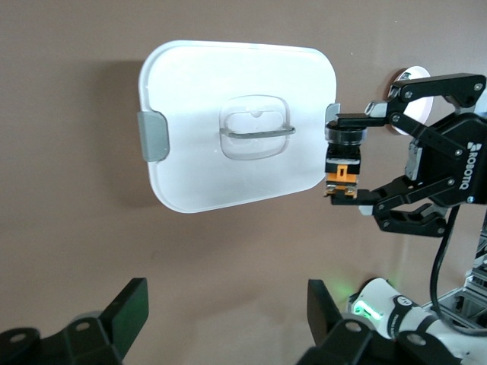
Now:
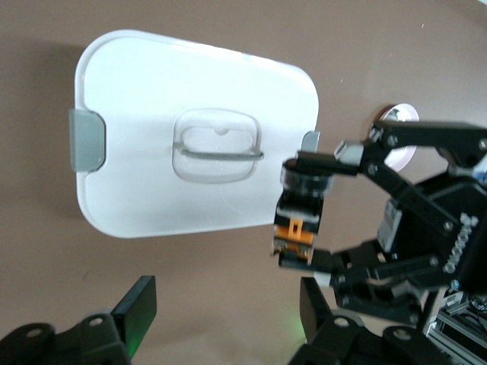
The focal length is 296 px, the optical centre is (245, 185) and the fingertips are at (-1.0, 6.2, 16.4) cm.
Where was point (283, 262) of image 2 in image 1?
[334, 201]
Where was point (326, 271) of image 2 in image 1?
[368, 203]
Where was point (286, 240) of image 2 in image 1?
[335, 182]
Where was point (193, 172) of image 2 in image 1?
[237, 151]
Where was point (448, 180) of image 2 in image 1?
[455, 118]
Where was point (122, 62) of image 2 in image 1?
[174, 68]
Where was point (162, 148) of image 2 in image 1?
[211, 134]
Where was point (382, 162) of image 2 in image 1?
[402, 112]
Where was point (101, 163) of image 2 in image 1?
[167, 153]
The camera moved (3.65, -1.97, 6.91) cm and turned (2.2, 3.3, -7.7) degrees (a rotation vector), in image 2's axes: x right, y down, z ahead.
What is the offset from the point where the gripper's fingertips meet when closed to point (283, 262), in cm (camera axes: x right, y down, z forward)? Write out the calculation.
In image 1: (334, 201)
Lens distortion: small
Corrected for the turn = (334, 201) rotated by (-2.2, -3.3, 7.7) degrees = (312, 223)
Shift in y = 223 - 262 = -39 px
Pixels from centre = 223 - 185 = 38 px
Depth = (focal length * move down - pixels from centre * move ahead) / shift = (296 * (-1.97) - 38 * 6.91) / (-39) = (-583.12 - 262.58) / (-39) = -845.7 / (-39) = 21.7 cm
Right of the camera = (x - centre x) * depth / focal length = (283 - 245) * 21.7 / 296 = 2.8 cm
Down from the camera = (y - centre y) * depth / focal length = (262 - 185) * 21.7 / 296 = 5.6 cm
Offset = (right, down, depth) - fingertips = (2.8, 5.6, 21.7) - (-1.0, 6.2, 16.4) = (3.8, -0.6, 5.3) cm
Would the fingertips close on that exact spot? no
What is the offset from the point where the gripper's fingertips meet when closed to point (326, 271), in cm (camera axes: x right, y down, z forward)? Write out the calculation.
In image 1: (368, 203)
Lens distortion: small
Corrected for the turn = (368, 203) rotated by (-2.2, -3.3, 7.7) degrees = (345, 229)
Shift in y = 229 - 271 = -42 px
Pixels from centre = 229 - 185 = 44 px
Depth = (focal length * move down - pixels from centre * move ahead) / shift = (296 * (-1.97) - 44 * 6.91) / (-42) = (-583.12 - 304.04) / (-42) = -887.16 / (-42) = 21.1 cm
Right of the camera = (x - centre x) * depth / focal length = (326 - 245) * 21.1 / 296 = 5.8 cm
Down from the camera = (y - centre y) * depth / focal length = (271 - 185) * 21.1 / 296 = 6.1 cm
Offset = (right, down, depth) - fingertips = (5.8, 6.1, 21.1) - (-1.0, 6.2, 16.4) = (6.8, -0.1, 4.7) cm
Would the fingertips close on that exact spot? no
